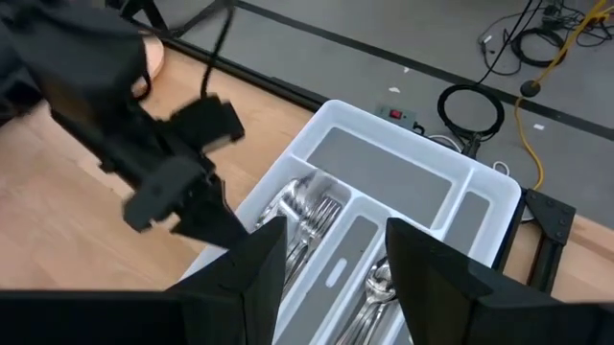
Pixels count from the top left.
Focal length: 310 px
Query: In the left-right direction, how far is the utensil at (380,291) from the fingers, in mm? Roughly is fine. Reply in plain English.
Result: About 76 millimetres to the right.
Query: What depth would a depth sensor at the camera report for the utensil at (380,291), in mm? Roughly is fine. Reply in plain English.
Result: The utensil at (380,291) sits about 373 millimetres away.
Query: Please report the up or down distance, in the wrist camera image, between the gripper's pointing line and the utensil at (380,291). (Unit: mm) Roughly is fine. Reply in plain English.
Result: Offset is 208 millimetres down.
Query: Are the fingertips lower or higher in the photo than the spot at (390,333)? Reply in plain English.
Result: The fingertips are higher in the photo.
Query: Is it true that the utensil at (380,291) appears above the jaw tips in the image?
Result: No.
